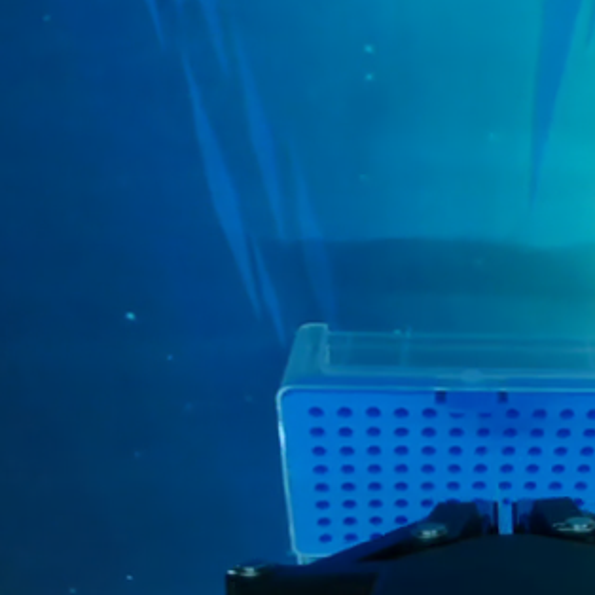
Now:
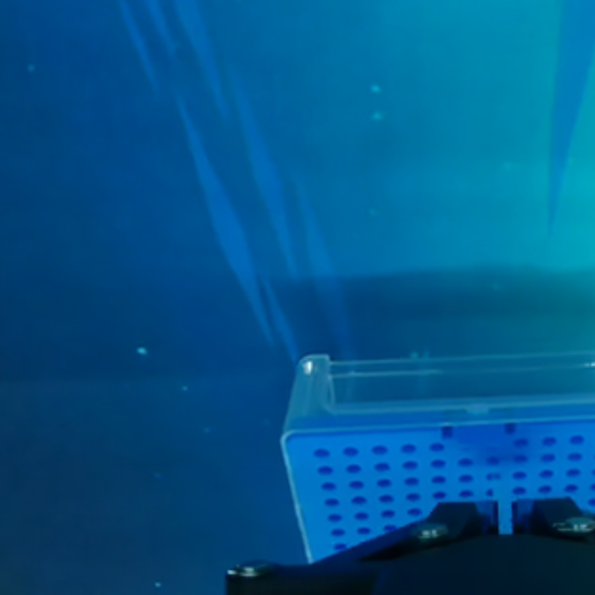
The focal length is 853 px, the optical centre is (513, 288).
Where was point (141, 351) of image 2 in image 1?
[129, 317]
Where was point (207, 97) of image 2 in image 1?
[209, 54]
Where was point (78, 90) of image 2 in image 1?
[88, 41]
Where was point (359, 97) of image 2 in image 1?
[352, 60]
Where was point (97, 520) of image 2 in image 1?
[72, 502]
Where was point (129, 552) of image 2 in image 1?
[102, 540]
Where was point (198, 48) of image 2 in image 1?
[203, 4]
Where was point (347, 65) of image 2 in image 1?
[343, 27]
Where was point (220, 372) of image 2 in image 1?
[205, 343]
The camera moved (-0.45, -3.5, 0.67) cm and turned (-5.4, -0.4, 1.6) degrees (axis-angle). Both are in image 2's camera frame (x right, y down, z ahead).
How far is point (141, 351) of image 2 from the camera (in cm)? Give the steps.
Same point in image 1: (129, 317)
Lens distortion: small
Corrected for the turn = (129, 317) rotated by (5.4, 0.4, -1.6) degrees = (136, 247)
Disparity in y = 247 − 351 = -104 px
Pixels from centre = 247 − 288 = -41 px
Depth = (focal length × move down − pixels from centre × move ahead) / disparity = (853 × (-3.5) − (-41) × 0.67) / (-104) = (-2985.5 − (-27.47)) / (-104) = -2958.03 / (-104) = 28.4 cm
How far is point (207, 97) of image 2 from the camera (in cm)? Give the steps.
Same point in image 1: (209, 54)
Lens distortion: small
Corrected for the turn = (209, 54) rotated by (5.4, 0.4, -1.6) degrees = (199, -25)
Disparity in y = -25 − 97 = -122 px
Pixels from centre = -25 − 288 = -313 px
Depth = (focal length × move down − pixels from centre × move ahead) / disparity = (853 × (-3.5) − (-313) × 0.67) / (-122) = (-2985.5 − (-209.71)) / (-122) = -2775.79 / (-122) = 22.8 cm
